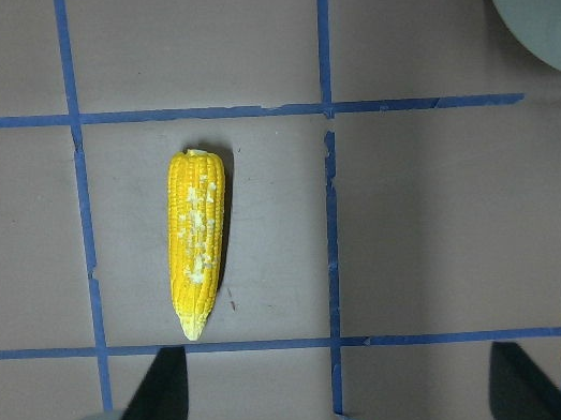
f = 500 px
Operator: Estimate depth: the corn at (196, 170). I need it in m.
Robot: About 0.437 m.
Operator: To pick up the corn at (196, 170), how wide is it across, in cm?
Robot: About 4.7 cm.
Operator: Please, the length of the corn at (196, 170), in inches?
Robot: About 7.3 in.
